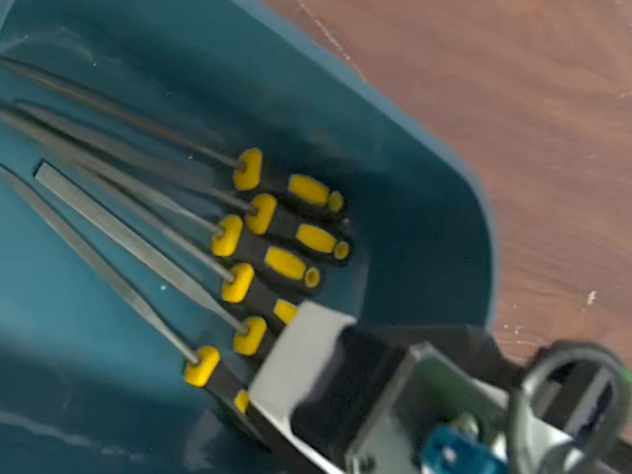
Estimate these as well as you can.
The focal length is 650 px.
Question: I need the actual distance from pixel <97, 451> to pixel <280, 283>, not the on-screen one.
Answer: 11.0cm.

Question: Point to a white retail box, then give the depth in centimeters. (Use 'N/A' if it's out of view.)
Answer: N/A

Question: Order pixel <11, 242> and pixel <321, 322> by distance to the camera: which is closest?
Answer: Pixel <321, 322>.

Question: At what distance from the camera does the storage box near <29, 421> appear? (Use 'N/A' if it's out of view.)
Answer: 23.0cm.

